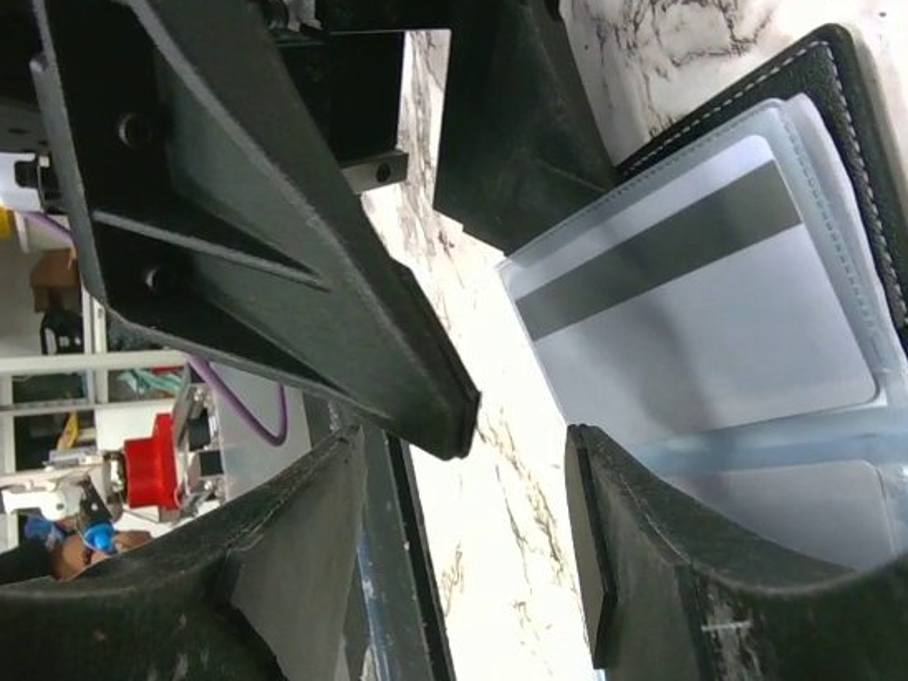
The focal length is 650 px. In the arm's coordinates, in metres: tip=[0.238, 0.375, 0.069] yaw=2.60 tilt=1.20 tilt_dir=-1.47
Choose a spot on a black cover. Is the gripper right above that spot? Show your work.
Black cover: at (817, 67)
Going straight down, the gripper lands at: (608, 423)
Gap right in the image ≈ 0.057 m
Gap up in the image ≈ 0.075 m
Image right, in the arm's axes = (cos(yaw), sin(yaw)) = (cos(2.60), sin(2.60)) = (-0.857, 0.516)
Image up, in the arm's axes = (-sin(yaw), cos(yaw)) = (-0.516, -0.857)
Move = gap right × image right + gap up × image up = 0.057 × (-0.857, 0.516) + 0.075 × (-0.516, -0.857) = (-0.088, -0.035) m
Target = tip + move = (0.238, 0.375) + (-0.088, -0.035) = (0.150, 0.340) m
Distance to move = √((-0.088)² + (-0.035)²) = 0.095 m
Lined up (within 0.02 m)? 0.095 ≥ 0.02, so no
